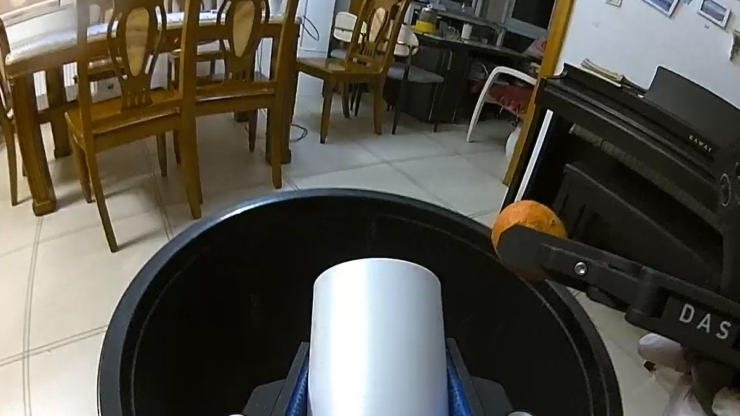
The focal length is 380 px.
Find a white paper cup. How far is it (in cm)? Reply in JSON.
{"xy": [378, 380], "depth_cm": 9.1}
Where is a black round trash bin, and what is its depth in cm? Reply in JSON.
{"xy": [213, 319], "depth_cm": 22.7}
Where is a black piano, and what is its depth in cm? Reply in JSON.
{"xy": [641, 202], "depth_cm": 110.1}
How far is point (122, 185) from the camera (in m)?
1.501
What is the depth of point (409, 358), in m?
0.095
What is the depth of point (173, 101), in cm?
110.3
